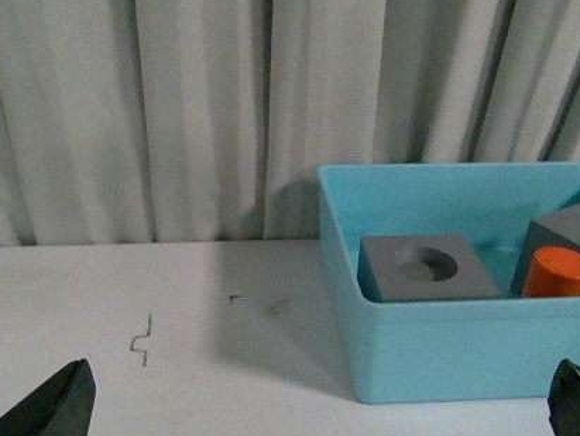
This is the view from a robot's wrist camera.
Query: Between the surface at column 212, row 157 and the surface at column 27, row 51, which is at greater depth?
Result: The surface at column 212, row 157.
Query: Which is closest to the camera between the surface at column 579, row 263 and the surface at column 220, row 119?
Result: The surface at column 579, row 263.
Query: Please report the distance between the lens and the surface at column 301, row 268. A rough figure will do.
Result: 0.59 m.
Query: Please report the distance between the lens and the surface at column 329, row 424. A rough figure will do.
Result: 0.41 m.
